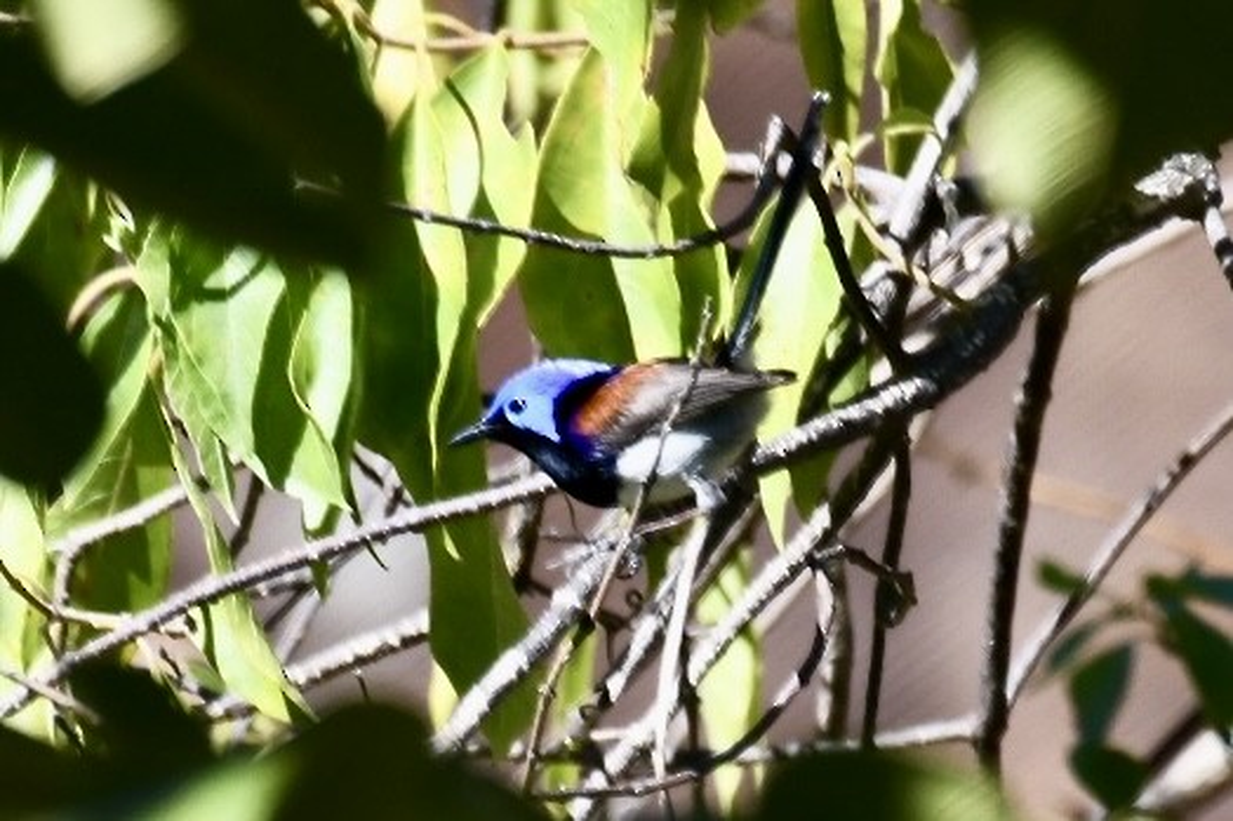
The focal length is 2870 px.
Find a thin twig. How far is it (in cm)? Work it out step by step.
Position in the image: (1020, 518)
Opposite edges: (982, 763), (1067, 278)
Size in pixels = sqrt((1067 - 982)^2 + (763 - 278)^2) = 492 px
Physical size: about 7.4 cm
Distance from the camera = focal length * physical size / size in pixels = 2870 * 7.4 / 492 = 43.2 cm
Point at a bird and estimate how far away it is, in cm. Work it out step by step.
Position in the image: (638, 398)
Opposite edges: (558, 483), (827, 97)
Size in pixels = sqrt((827 - 558)^2 + (483 - 97)^2) = 470 px
Physical size: about 8.6 cm
Distance from the camera = focal length * physical size / size in pixels = 2870 * 8.6 / 470 = 52.5 cm
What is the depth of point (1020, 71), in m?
0.212
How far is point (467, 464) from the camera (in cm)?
43.6
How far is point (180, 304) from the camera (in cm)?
38.4
